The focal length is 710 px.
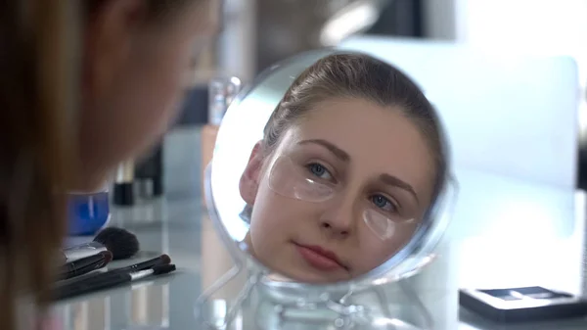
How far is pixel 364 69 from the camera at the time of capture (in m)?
0.64

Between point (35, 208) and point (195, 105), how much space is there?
1.46 meters

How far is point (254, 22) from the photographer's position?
10.8 ft

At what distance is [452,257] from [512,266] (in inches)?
2.9

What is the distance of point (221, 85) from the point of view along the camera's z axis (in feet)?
3.55

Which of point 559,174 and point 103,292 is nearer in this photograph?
point 103,292

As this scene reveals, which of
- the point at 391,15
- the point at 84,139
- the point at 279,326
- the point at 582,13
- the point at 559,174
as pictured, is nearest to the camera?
the point at 84,139

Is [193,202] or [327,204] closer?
[327,204]

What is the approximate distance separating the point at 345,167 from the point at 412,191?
6 centimetres

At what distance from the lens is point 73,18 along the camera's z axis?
294 mm

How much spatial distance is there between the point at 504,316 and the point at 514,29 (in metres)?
1.90

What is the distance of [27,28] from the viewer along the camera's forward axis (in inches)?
11.1

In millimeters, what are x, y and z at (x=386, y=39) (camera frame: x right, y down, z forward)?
(210, -282, 1608)

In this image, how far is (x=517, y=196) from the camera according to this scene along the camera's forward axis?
138 centimetres

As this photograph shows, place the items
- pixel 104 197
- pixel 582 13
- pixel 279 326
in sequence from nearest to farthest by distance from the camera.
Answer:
pixel 279 326, pixel 104 197, pixel 582 13

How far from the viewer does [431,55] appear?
5.16 ft

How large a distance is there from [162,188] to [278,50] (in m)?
2.19

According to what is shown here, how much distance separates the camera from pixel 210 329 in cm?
55

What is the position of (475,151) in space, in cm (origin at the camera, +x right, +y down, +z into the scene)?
(42, -3, 163)

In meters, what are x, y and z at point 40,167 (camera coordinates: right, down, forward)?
(-0.10, 0.00, 0.29)

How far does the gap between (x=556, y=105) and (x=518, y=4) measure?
0.80 m

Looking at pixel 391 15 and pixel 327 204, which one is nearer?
pixel 327 204

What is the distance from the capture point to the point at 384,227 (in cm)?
61
